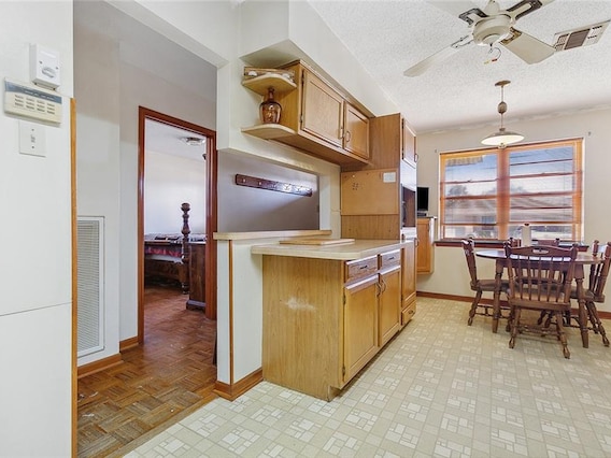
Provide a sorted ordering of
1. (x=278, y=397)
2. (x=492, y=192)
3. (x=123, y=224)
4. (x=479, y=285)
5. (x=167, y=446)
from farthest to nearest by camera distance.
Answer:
(x=492, y=192)
(x=479, y=285)
(x=123, y=224)
(x=278, y=397)
(x=167, y=446)

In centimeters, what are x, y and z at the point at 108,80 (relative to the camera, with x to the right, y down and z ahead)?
(-151, -114, 239)

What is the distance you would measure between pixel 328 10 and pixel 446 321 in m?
3.25

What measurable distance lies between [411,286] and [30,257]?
123 inches

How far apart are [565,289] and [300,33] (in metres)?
3.03

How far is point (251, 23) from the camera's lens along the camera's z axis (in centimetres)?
203

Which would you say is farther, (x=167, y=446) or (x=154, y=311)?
(x=154, y=311)

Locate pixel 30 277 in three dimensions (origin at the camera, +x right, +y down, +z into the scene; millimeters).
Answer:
(-1020, 182, 1166)

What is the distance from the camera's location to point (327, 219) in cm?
305

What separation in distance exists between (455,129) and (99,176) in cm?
452

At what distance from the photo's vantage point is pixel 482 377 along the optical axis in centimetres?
216

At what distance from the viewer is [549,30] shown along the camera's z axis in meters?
2.25

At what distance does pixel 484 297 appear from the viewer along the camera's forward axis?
4.23 meters

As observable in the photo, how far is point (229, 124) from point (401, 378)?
6.85 ft

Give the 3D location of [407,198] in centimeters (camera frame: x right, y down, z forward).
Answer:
(112, -34, 331)

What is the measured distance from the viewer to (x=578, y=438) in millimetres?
1520

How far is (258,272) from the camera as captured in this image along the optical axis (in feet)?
7.05

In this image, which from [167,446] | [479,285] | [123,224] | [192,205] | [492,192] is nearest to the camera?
[167,446]

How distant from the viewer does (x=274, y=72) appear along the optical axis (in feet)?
6.39

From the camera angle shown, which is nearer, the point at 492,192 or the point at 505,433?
the point at 505,433

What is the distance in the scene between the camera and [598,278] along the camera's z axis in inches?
111

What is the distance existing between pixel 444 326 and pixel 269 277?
2.24 meters
